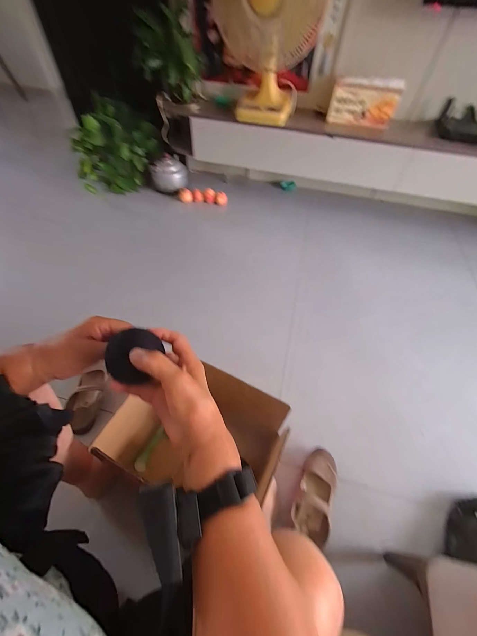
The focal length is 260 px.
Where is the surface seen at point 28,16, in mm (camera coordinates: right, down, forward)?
(-1346, -1935, 1645)

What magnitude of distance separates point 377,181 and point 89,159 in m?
1.55

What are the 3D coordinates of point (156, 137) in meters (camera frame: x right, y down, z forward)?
(-0.434, -0.956, 1.358)

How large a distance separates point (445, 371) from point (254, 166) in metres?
1.25

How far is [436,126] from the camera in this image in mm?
1211

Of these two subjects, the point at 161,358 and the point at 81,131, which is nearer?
the point at 161,358

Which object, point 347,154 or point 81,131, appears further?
point 81,131

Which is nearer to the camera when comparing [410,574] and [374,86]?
[410,574]

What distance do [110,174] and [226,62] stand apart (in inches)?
32.33

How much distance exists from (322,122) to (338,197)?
1.170 ft

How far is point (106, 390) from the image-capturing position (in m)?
0.78

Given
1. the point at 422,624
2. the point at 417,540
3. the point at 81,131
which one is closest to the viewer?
the point at 422,624

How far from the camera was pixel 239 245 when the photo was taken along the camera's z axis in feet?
4.90

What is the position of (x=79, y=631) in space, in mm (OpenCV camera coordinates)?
(-106, 210, 171)

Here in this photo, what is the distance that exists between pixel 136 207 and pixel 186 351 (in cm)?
151.4

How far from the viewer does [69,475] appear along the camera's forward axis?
0.55 meters

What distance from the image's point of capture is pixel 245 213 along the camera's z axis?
1556 mm

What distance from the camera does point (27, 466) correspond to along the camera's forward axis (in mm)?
360

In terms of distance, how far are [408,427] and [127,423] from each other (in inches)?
33.21

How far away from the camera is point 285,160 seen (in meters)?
1.27

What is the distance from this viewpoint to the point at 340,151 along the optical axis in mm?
1178

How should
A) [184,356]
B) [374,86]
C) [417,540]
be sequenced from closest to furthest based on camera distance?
[184,356] → [417,540] → [374,86]

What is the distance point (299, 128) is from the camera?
120.1 cm
